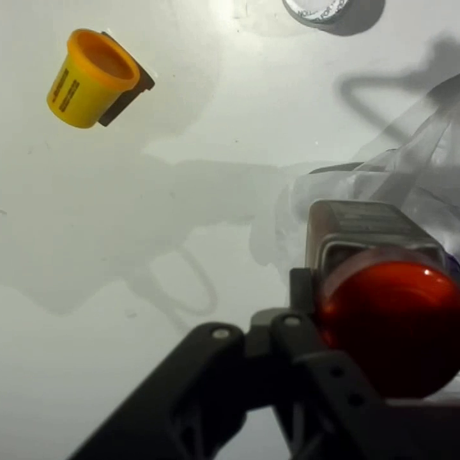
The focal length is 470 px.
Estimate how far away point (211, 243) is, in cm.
41.0
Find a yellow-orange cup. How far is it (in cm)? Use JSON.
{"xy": [99, 74], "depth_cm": 31.4}
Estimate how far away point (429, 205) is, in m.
0.35
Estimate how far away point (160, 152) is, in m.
0.38
